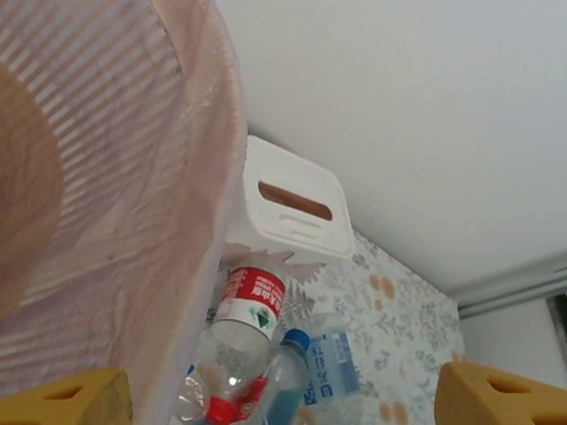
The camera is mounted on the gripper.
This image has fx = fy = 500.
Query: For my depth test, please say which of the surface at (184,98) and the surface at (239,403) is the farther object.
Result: the surface at (239,403)
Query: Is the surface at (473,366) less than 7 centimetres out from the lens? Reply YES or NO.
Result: NO
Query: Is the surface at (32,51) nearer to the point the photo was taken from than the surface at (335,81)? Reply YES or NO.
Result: YES
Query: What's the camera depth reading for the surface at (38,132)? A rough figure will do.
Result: 24 centimetres
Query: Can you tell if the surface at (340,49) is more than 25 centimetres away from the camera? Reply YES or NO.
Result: YES
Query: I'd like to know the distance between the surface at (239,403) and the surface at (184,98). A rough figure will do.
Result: 35 centimetres
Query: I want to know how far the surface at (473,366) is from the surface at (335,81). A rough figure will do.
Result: 60 centimetres
